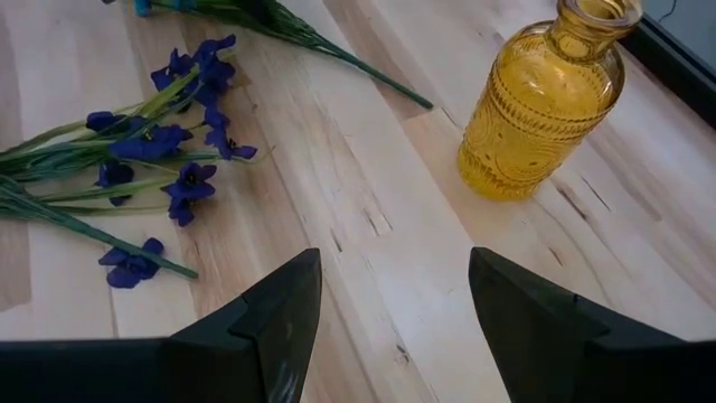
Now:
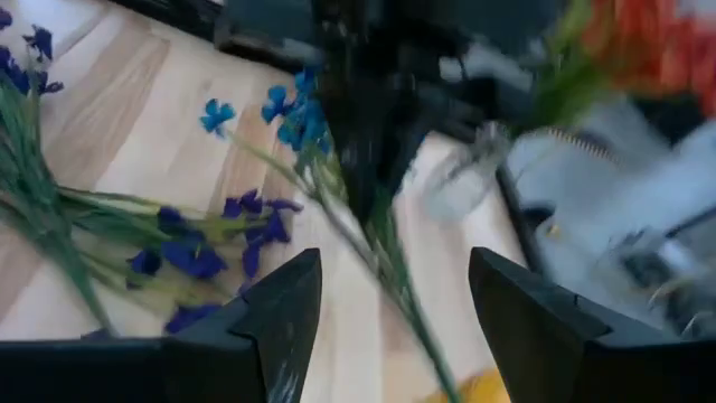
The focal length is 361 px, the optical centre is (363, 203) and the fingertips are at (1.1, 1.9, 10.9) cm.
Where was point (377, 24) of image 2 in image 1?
out of view
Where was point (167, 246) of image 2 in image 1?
[115, 147]
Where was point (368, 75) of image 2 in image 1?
out of view
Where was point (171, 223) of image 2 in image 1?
[109, 126]
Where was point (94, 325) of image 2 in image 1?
[104, 247]
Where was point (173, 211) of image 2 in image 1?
[102, 114]
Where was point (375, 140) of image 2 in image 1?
out of view
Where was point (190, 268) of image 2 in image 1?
[147, 152]
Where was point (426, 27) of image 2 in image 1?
out of view
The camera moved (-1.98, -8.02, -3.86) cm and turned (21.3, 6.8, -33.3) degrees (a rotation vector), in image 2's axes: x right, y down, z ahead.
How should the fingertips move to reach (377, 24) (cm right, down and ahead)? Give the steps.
Match in image 1: out of view, so can't triangulate
Depth ≈ 17.1 cm
Right of the camera = (x − centre x) × depth ÷ focal length = (377 − 363) × 17.1 ÷ 361 = 0.7 cm
Down from the camera = (y − centre y) × depth ÷ focal length = (24 − 203) × 17.1 ÷ 361 = -8.5 cm
Offset = (right, down, depth) − fingertips = (0.7, -8.5, 17.1) − (1.1, 1.9, 10.9) = (-0.4, -10.4, 6.2) cm
Between the fingers? no
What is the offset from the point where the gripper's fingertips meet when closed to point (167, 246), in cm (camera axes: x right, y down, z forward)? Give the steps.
Match in image 1: (115, 147)
Lens distortion: small
Corrected for the turn = (115, 147) rotated by (-21.3, -6.8, 33.3) degrees = (104, 132)
Disparity in y = 132 − 246 = -114 px
Pixels from centre = 132 − 203 = -71 px
Depth = (focal length × move down − pixels from centre × move ahead) ÷ disparity = (361 × (-8.02) − (-71) × (-3.86)) ÷ (-114) = (-2895.22 − 274.06) ÷ (-114) = -3169.28 ÷ (-114) = 27.8 cm
Right of the camera ≈ -15.3 cm
Down from the camera ≈ 3.4 cm
Offset = (right, down, depth) − fingertips = (-15.3, 3.4, 27.8) − (1.1, 1.9, 10.9) = (-16.4, 1.5, 16.9) cm
Between the fingers? no
